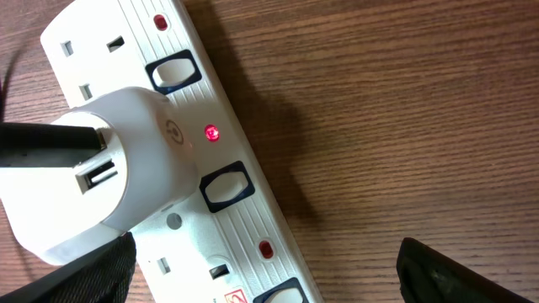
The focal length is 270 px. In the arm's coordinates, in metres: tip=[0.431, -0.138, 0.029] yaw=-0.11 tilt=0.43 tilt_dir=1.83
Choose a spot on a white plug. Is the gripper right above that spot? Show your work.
White plug: at (73, 206)
Spot straight below the gripper: (274, 232)
Offset right in the picture ≈ -0.057 m
Offset up in the picture ≈ 0.017 m
Picture right, in the arm's axes = (cos(yaw), sin(yaw)) = (cos(-0.11), sin(-0.11)) = (0.994, -0.110)
Picture up, in the arm's axes = (-sin(yaw), cos(yaw)) = (0.110, 0.994)
Move = offset right * picture right + offset up * picture up = -0.057 * (0.994, -0.110) + 0.017 * (0.110, 0.994) = (-0.055, 0.023) m
Target = tip + move = (0.431, -0.138) + (-0.055, 0.023) = (0.376, -0.115) m
Length of the move = sqrt((-0.055)^2 + 0.023^2) = 0.060 m
Lined up (within 0.02 m)? 0.060 >= 0.02, so no
